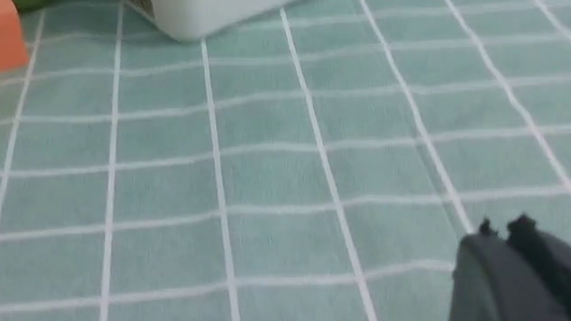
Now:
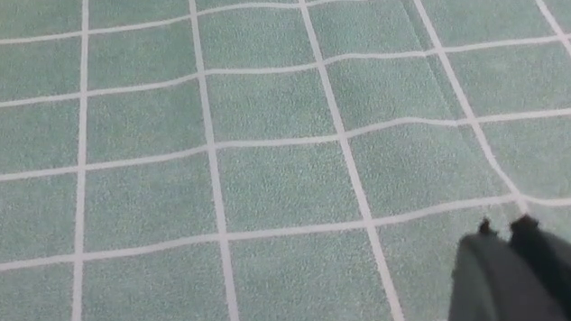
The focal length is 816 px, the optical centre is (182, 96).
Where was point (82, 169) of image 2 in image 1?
[105, 302]
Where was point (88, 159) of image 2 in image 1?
[112, 291]
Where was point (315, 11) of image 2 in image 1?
[333, 154]
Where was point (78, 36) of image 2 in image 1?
[105, 170]
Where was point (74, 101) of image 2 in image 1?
[100, 233]
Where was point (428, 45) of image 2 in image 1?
[441, 190]
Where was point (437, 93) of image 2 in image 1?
[451, 237]
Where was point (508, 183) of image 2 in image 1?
out of view
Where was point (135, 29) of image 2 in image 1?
[161, 166]
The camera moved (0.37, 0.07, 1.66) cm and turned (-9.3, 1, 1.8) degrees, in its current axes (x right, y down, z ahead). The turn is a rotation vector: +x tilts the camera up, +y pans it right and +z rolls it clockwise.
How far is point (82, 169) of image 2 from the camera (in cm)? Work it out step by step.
Same point in image 1: (105, 302)
Lens distortion: small
Without the rotation = (105, 302) rotated by (9.3, -1, -1.8) degrees = (97, 168)
Parallax in x = 97 − 82 = 15 px
Pixels from centre = 97 − 182 = -85 px
Depth = (focal length × move right − pixels from centre × move ahead) / parallax = (816 × 0.37 − (-85) × 1.66) / 15 = (301.92 − (-141.1)) / 15 = 443.02 / 15 = 29.5 cm
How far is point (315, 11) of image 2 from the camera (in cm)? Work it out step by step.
Same point in image 1: (333, 154)
Lens distortion: small
Without the rotation = (333, 154) rotated by (9.3, -1, -1.8) degrees = (318, 17)
Parallax in y = 17 − 11 = 6 px, too small to triangulate
Depth by eye ≈ 34.6 cm
